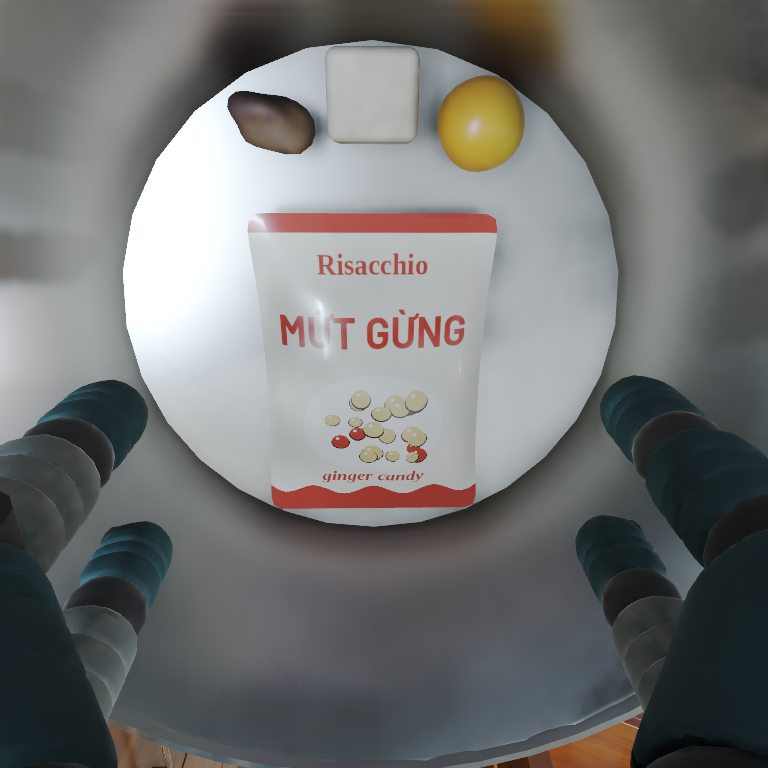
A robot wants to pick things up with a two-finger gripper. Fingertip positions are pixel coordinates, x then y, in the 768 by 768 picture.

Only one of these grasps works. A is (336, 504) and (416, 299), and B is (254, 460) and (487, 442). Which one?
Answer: B

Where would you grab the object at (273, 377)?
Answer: [[248, 369], [496, 371]]

